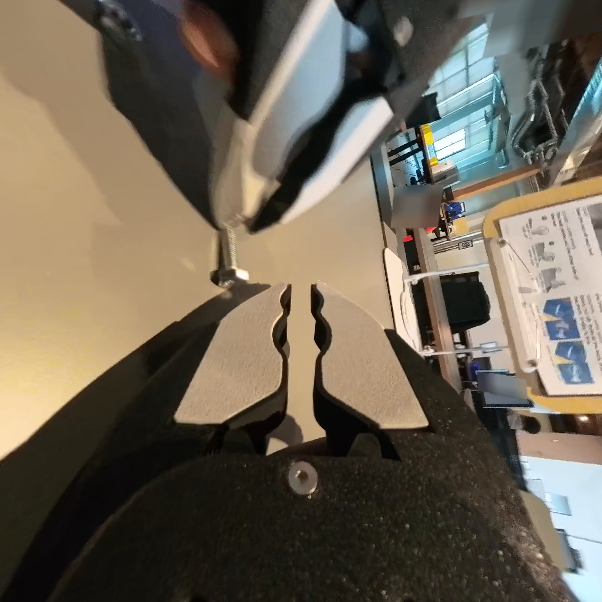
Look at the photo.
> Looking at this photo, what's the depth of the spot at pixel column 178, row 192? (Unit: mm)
119
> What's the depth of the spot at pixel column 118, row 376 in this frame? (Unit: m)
0.087
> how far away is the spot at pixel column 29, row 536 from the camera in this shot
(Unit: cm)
6.4
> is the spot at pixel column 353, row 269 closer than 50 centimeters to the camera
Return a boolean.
true
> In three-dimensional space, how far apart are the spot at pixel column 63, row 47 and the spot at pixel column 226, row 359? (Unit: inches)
5.0
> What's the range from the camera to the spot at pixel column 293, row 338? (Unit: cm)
17.2
